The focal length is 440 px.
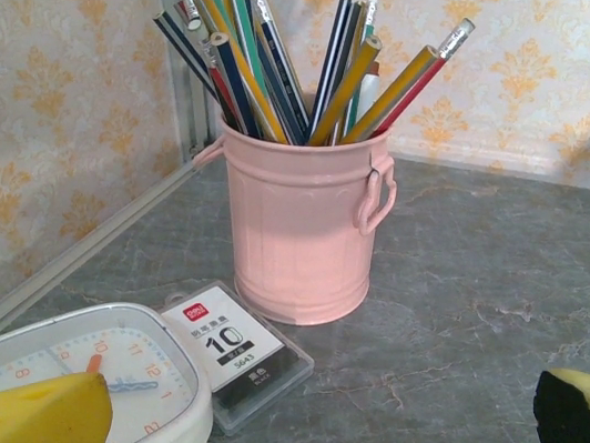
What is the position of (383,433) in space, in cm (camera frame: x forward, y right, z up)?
(20.3, 4.2, -10.1)

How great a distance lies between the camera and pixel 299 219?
0.733ft

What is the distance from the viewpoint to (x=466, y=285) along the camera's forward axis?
29.5 cm

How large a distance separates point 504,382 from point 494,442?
0.039 m

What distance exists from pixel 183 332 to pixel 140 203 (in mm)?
177

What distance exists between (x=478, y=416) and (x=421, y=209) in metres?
0.205

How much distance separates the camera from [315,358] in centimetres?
24.1

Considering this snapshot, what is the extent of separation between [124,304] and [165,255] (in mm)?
102

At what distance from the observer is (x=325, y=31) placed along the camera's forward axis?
0.463 metres

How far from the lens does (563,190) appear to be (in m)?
0.420

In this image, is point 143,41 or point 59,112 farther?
point 143,41

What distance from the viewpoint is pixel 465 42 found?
42.4 cm

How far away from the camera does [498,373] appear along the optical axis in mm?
232

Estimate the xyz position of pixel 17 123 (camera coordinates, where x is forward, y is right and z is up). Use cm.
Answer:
(33.6, -20.9, 7.3)

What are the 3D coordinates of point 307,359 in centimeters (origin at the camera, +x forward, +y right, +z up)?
(22.9, 0.7, -7.3)

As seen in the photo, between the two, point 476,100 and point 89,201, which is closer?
point 89,201

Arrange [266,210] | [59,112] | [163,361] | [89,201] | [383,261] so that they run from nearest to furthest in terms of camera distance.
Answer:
1. [163,361]
2. [266,210]
3. [383,261]
4. [59,112]
5. [89,201]

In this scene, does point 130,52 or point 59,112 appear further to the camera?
point 130,52

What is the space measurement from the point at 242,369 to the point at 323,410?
0.046 meters

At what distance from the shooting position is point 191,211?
375 mm

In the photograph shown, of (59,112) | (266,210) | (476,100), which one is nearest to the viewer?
(266,210)

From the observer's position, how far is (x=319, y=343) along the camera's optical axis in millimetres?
250

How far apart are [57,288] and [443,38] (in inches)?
15.89
